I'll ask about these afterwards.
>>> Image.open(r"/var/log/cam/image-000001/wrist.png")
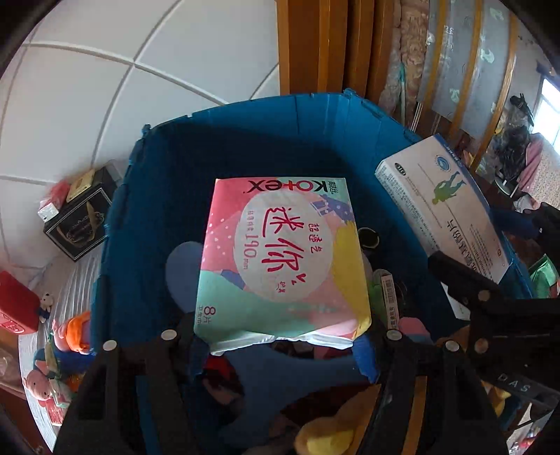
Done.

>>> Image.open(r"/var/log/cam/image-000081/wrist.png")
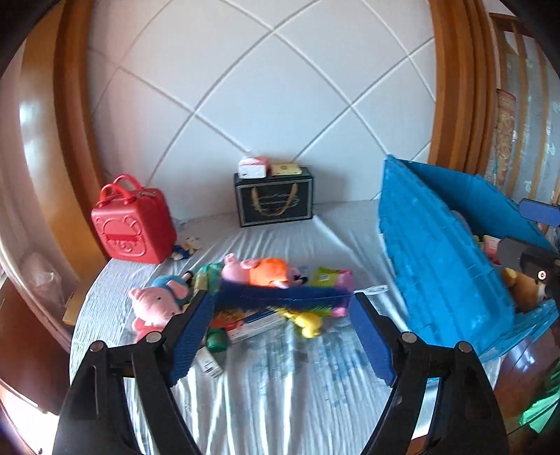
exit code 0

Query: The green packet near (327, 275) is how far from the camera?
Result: Depth: 53.3 cm.
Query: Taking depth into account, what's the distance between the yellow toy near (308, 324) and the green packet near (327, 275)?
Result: It's about 15.6 cm.
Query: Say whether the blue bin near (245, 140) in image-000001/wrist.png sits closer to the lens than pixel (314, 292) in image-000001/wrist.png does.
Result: No
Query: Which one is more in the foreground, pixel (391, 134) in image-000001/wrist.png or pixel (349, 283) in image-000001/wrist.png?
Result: That would be pixel (349, 283) in image-000001/wrist.png.
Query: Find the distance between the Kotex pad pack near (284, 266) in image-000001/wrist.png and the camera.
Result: Roughly 8.1 cm from the viewpoint.
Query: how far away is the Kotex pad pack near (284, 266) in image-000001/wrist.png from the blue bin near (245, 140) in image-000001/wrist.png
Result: Looks like 36.1 cm.
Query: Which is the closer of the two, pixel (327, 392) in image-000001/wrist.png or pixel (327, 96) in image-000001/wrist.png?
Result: That's pixel (327, 392) in image-000001/wrist.png.
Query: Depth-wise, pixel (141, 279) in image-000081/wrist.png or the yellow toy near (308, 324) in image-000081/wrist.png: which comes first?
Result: The nearer one is the yellow toy near (308, 324) in image-000081/wrist.png.
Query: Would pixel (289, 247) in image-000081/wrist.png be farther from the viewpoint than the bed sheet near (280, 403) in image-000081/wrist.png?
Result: Yes
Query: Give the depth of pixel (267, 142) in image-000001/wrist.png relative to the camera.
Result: It's roughly 39.6 cm from the lens.
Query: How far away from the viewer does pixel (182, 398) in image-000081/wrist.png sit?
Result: The camera is 30.8 cm from pixel (182, 398) in image-000081/wrist.png.
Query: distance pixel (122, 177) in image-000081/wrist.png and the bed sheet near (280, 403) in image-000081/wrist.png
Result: 74.5 cm or so.
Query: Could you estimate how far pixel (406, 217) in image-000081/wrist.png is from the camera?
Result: I'd estimate 41.6 cm.
